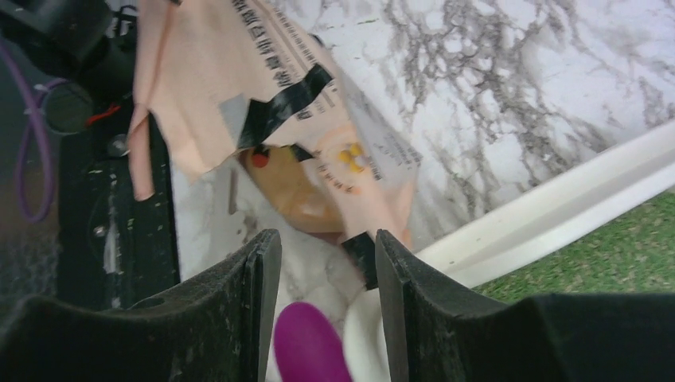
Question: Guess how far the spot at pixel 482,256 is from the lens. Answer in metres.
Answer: Maybe 0.231m.

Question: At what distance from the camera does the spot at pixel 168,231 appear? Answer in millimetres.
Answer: The camera is 368mm from the spot at pixel 168,231.

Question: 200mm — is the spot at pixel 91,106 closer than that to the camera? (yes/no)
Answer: No.

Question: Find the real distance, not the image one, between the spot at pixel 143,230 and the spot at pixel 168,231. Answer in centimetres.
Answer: About 2.8cm.

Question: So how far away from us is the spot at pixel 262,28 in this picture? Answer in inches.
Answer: That's 9.1in.

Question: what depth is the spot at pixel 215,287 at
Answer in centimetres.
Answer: It's 8.3cm away.

